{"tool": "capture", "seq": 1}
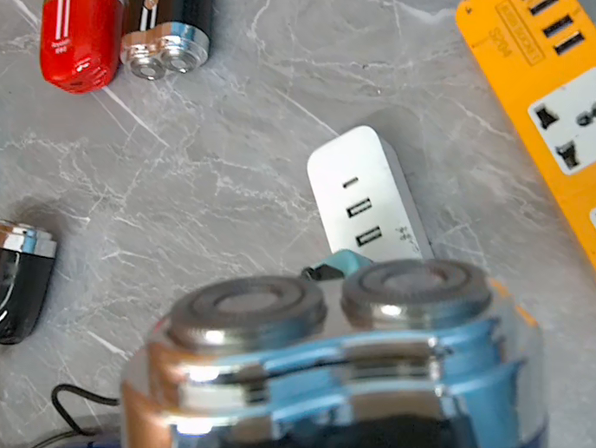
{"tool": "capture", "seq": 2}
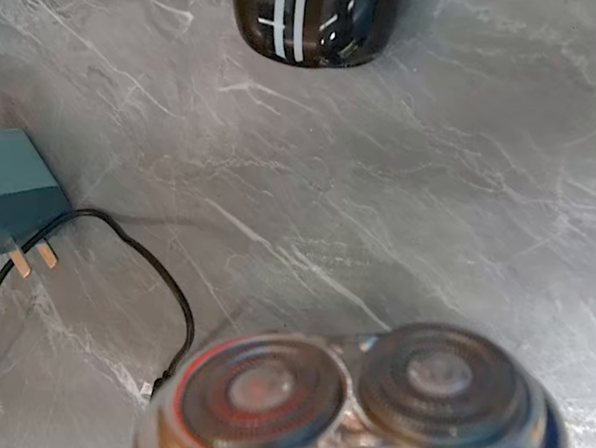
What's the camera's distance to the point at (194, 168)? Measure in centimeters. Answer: I'd estimate 23.7 centimetres.
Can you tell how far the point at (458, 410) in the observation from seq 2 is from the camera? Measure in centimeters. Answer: Estimated at 7.1 centimetres.
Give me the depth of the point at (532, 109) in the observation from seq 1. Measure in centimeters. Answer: About 23.9 centimetres from the camera.
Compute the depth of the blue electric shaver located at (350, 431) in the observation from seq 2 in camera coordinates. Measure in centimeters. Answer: Estimated at 7.1 centimetres.
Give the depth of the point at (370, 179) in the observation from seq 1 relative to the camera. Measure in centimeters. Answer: Roughly 27.4 centimetres.
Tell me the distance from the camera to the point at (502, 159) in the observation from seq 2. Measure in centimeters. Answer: Close to 18.0 centimetres.
